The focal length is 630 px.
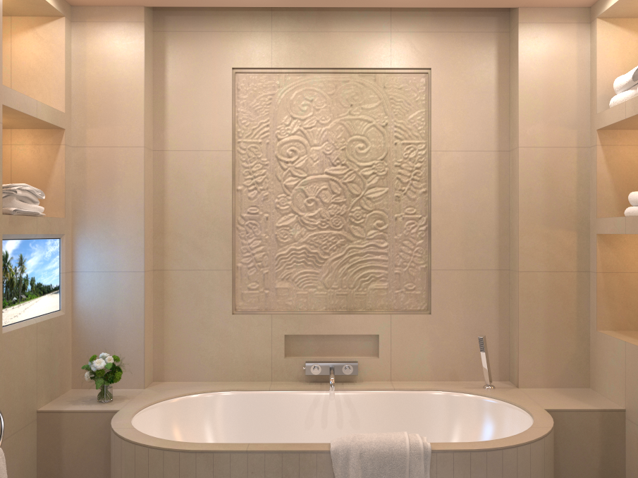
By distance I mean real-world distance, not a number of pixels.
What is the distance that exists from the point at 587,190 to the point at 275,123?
1674mm

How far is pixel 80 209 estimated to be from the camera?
322cm

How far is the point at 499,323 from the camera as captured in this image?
3352 mm

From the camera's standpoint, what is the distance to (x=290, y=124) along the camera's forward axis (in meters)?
3.38

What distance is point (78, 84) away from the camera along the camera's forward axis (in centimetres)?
322

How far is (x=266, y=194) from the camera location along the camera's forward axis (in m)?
3.38

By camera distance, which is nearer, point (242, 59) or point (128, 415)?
point (128, 415)

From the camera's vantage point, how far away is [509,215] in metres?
3.34

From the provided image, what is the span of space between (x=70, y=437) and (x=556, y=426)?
7.20 ft

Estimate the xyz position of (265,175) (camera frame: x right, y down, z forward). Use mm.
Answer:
(-290, -342, 3389)

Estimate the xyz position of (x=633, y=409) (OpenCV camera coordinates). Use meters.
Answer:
(1.39, 0.76, 2.74)

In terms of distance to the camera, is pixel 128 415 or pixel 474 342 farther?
pixel 474 342

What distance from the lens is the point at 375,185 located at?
11.1 ft

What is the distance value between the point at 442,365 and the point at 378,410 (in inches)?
17.5

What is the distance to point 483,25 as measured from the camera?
3337mm

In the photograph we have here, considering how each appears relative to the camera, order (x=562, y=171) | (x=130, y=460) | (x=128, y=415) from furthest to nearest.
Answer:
(x=562, y=171) > (x=128, y=415) > (x=130, y=460)

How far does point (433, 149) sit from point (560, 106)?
68 cm

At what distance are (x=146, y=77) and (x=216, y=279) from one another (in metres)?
1.12

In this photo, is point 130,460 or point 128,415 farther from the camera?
point 128,415

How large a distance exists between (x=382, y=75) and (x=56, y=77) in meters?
1.67

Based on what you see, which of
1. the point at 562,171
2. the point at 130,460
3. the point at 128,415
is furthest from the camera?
the point at 562,171

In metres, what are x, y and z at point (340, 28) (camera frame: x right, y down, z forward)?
(0.11, -1.13, 3.35)

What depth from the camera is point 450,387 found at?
10.6ft
